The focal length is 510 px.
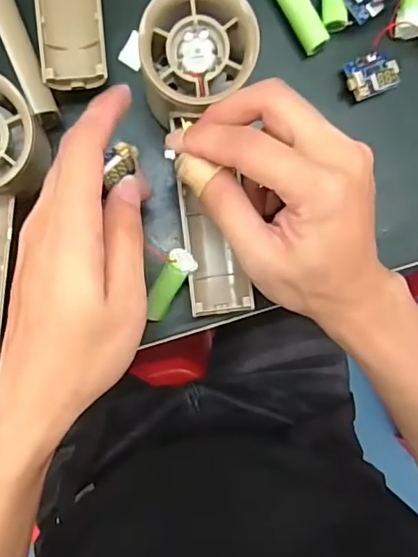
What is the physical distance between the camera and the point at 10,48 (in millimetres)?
269

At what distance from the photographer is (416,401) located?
0.968 ft

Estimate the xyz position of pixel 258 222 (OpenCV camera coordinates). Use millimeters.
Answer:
(21, -23, 244)

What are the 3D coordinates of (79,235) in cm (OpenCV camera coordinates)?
(-5.4, -1.6, 20.9)

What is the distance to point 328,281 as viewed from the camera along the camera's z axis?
0.829ft

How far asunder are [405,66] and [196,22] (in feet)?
0.456

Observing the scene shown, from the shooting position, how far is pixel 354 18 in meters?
0.308

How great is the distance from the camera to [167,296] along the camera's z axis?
28.1 centimetres

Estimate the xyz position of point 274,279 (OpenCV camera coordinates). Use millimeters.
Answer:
(31, 3, 250)

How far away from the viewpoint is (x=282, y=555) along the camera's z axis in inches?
12.14

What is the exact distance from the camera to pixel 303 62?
0.323m

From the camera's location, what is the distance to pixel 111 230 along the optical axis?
231 millimetres

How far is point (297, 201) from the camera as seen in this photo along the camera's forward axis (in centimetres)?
23.1

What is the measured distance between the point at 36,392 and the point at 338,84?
247 mm

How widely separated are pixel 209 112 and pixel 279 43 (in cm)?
9.9

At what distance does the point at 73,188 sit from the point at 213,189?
0.065 meters
